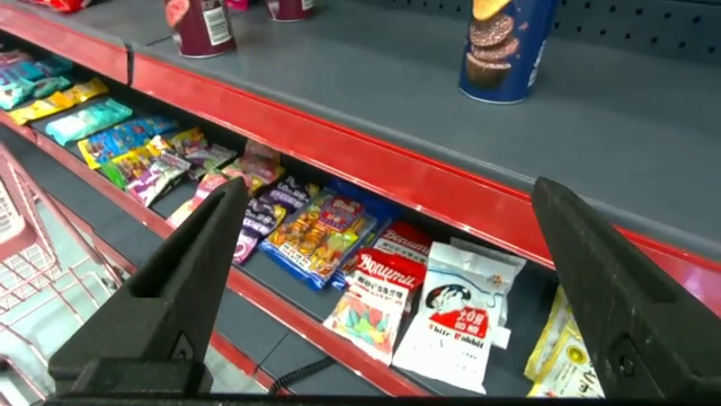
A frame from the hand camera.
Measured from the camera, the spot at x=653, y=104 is 0.331 m away.
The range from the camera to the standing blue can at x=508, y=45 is 0.289 m.
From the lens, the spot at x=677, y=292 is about 0.078 m away.
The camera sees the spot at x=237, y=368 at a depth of 1.077 m.
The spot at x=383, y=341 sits 0.589 m from the camera.
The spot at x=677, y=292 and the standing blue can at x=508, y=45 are 0.260 m apart.
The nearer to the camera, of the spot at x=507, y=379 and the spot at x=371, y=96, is the spot at x=371, y=96.
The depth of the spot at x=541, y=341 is 0.587 m.
